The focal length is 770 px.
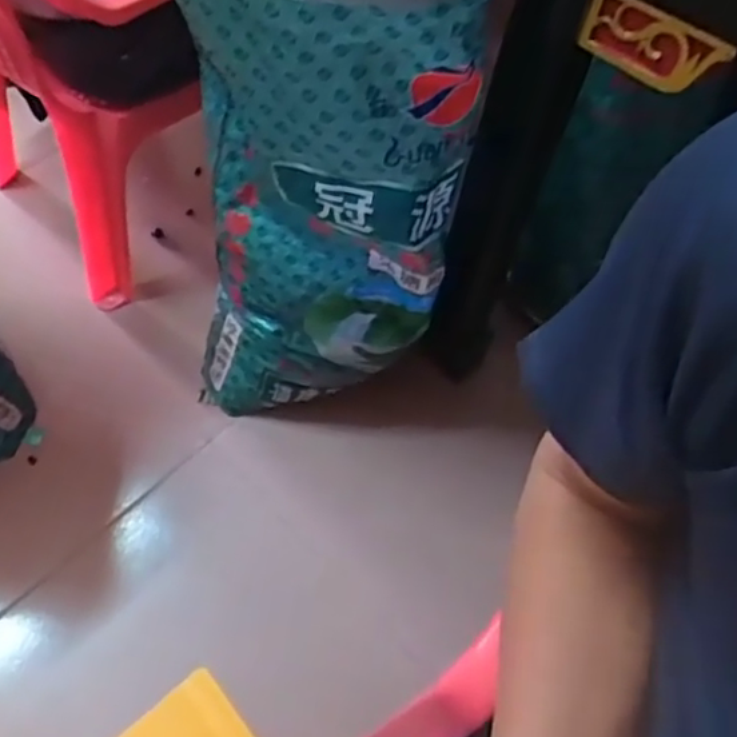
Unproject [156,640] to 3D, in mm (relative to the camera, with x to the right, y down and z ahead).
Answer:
(-280, 357, 1018)

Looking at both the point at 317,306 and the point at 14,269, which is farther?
the point at 14,269

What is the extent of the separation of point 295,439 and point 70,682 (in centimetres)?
42.3

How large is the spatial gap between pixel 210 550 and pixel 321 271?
1.424 feet

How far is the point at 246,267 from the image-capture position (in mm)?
864

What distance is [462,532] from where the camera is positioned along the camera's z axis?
42.19 inches

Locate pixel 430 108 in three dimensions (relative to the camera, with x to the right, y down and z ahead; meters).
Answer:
(0.052, -0.220, 0.644)

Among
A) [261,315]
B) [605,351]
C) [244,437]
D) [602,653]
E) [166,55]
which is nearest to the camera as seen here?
[605,351]

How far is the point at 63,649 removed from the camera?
0.988m

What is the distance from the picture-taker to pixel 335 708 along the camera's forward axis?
1.048 meters

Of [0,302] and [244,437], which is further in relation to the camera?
[0,302]

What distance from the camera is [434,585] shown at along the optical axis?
1072 millimetres

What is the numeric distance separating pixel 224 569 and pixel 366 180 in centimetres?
59.6

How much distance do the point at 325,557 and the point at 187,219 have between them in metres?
0.570

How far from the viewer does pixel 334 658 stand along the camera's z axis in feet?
3.467

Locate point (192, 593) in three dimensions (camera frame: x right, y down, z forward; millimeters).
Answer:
(-236, 300, 1033)

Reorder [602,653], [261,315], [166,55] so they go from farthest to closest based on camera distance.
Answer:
[261,315] > [166,55] > [602,653]

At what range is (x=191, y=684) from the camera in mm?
426

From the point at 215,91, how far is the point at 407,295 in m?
0.298

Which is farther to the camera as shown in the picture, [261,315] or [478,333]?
[478,333]

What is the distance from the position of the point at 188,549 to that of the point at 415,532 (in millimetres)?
306

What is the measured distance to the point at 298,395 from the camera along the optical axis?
1000 mm

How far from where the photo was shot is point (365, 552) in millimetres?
1066
